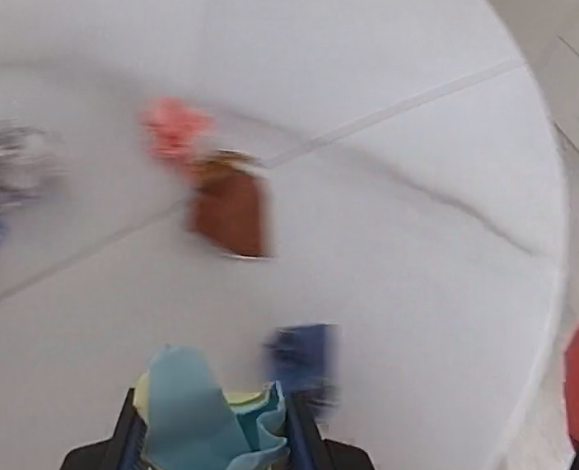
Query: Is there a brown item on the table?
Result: Yes
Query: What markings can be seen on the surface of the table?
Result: The white surface has thin grey lines running across it.
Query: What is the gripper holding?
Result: A crumpled light blue and yellow item
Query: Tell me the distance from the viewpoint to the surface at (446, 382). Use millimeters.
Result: I'd say 286 mm.
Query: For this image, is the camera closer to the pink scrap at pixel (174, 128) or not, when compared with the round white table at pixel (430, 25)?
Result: yes
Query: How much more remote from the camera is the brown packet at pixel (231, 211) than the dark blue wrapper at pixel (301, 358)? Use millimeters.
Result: Looks like 45 mm.
